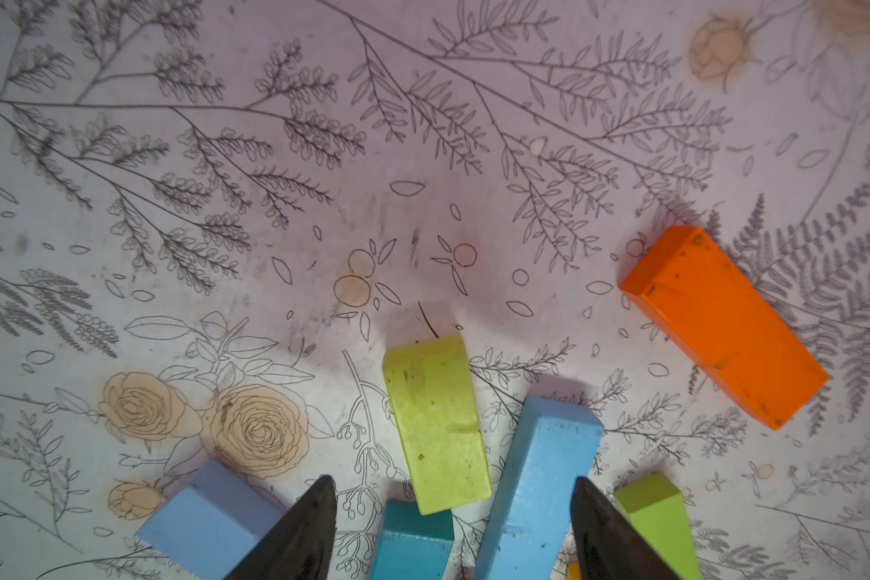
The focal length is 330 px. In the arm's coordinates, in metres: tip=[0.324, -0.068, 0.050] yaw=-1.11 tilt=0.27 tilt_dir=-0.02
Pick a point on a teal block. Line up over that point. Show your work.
Teal block: at (412, 543)
Going straight down, the gripper lands at: (448, 437)
Offset right in the picture ~ -0.014 m
Offset up in the picture ~ -0.044 m
Picture right, in the arm's axes = (cos(yaw), sin(yaw)) = (cos(-1.11), sin(-1.11)) = (0.445, -0.896)
Picture up, in the arm's axes = (-sin(yaw), cos(yaw)) = (0.896, 0.445)
Move = offset right * picture right + offset up * picture up = -0.014 * (0.445, -0.896) + (-0.044) * (0.896, 0.445) = (-0.046, -0.007) m
New position = tip + move = (0.324, -0.068) + (-0.046, -0.007) = (0.278, -0.075) m
Length of the move = sqrt((-0.046)**2 + (-0.007)**2) = 0.047 m
Lined up before moving (within 0.02 m)? 0.047 >= 0.02, so no
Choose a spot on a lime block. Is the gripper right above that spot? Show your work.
Lime block: at (439, 426)
Going straight down, the gripper lands at: (448, 437)
Offset right in the picture ~ -0.003 m
Offset up in the picture ~ 0.004 m
Picture right, in the arm's axes = (cos(yaw), sin(yaw)) = (cos(-1.11), sin(-1.11)) = (0.445, -0.896)
Picture up, in the arm's axes = (-sin(yaw), cos(yaw)) = (0.896, 0.445)
Move = offset right * picture right + offset up * picture up = -0.003 * (0.445, -0.896) + 0.004 * (0.896, 0.445) = (0.002, 0.004) m
New position = tip + move = (0.324, -0.068) + (0.002, 0.004) = (0.326, -0.064) m
Length of the move = sqrt(0.002**2 + 0.004**2) = 0.004 m
Lined up (within 0.02 m)? 0.004 < 0.02, so yes
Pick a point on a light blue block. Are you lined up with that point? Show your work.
Light blue block: at (537, 486)
Going straight down, the gripper lands at: (448, 437)
Offset right in the picture ~ 0.036 m
Offset up in the picture ~ -0.024 m
Picture right, in the arm's axes = (cos(yaw), sin(yaw)) = (cos(-1.11), sin(-1.11)) = (0.445, -0.896)
Picture up, in the arm's axes = (-sin(yaw), cos(yaw)) = (0.896, 0.445)
Move = offset right * picture right + offset up * picture up = 0.036 * (0.445, -0.896) + (-0.024) * (0.896, 0.445) = (-0.005, -0.043) m
New position = tip + move = (0.324, -0.068) + (-0.005, -0.043) = (0.319, -0.111) m
Length of the move = sqrt((-0.005)**2 + (-0.043)**2) = 0.043 m
Lined up (within 0.02 m)? 0.043 >= 0.02, so no
